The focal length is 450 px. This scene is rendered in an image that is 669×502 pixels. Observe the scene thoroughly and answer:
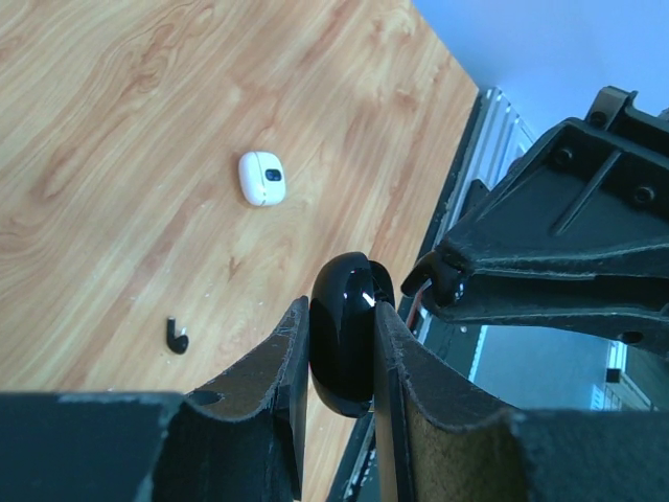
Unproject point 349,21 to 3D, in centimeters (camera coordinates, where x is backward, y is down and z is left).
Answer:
(-58.9, -29.9, -2.0)

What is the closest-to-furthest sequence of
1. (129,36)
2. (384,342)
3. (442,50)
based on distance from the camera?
(384,342) < (129,36) < (442,50)

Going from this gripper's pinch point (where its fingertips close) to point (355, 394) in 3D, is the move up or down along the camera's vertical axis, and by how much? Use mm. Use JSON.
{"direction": "down", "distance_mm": 24}

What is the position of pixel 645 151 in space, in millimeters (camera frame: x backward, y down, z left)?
(-154, -35, -109)

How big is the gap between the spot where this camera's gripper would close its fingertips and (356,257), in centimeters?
1.8

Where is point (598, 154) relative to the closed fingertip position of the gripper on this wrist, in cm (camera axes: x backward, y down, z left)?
(-1.0, -5.4, -9.2)

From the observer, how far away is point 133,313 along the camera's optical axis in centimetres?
37.1

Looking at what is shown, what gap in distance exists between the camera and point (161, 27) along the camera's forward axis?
428 millimetres

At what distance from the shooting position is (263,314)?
442 mm

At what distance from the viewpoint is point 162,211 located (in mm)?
399

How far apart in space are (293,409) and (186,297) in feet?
1.084

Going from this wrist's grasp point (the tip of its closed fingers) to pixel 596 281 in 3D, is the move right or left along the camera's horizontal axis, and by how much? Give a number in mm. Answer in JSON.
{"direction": "right", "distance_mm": 88}

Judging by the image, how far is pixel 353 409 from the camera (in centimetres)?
13.8

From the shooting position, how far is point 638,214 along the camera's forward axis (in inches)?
6.03

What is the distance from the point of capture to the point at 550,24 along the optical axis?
66.8cm

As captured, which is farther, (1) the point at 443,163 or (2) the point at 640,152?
(1) the point at 443,163

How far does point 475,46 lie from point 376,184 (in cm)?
35.8

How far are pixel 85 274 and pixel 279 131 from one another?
0.242 m

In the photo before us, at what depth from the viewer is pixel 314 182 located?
50.7 cm

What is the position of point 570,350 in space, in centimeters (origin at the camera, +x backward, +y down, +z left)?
(-78.8, 17.8, -42.0)

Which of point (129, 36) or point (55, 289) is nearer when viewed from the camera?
point (55, 289)

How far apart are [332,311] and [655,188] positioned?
0.119m

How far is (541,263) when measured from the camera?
5.19 inches

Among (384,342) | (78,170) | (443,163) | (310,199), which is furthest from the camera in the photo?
(443,163)

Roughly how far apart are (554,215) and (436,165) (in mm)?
517

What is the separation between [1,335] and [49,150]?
142mm

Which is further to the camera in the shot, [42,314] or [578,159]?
[42,314]
